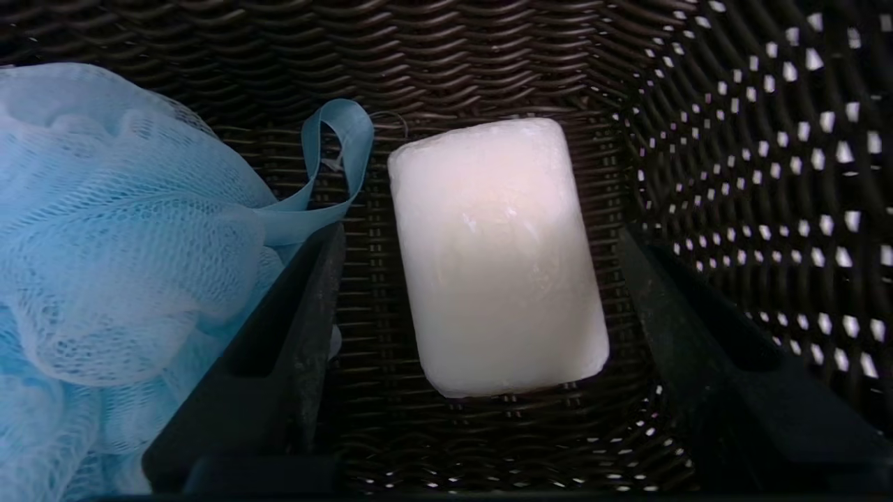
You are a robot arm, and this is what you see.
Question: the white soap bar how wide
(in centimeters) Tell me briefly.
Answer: Roughly 5.9 cm.

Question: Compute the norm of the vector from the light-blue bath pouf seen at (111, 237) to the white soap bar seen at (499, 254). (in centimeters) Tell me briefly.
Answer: Close to 9.8 cm.

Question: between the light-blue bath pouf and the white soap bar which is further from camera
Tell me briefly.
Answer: The white soap bar, it's more distant.

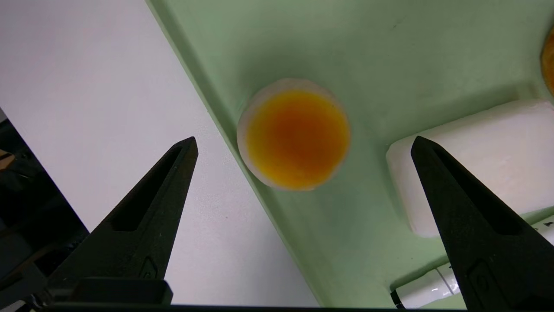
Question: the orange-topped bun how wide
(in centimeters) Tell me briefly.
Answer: Roughly 6.1 cm.

